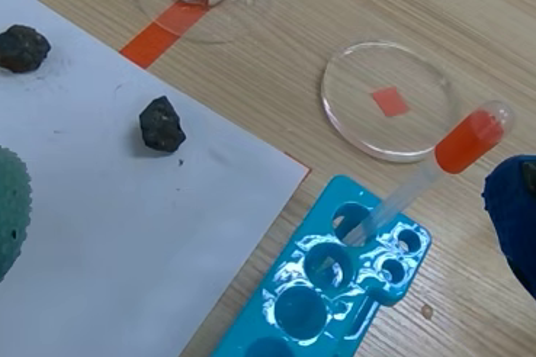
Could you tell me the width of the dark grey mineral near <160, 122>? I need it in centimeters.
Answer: 2 centimeters.
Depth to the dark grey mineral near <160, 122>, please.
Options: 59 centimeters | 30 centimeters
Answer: 30 centimeters
